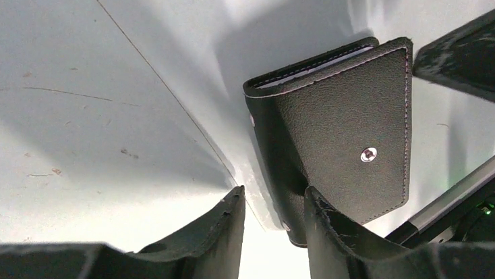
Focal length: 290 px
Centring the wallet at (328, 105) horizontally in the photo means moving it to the left.
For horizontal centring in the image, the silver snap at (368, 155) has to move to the left.
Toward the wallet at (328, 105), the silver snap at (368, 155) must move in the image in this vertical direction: up.
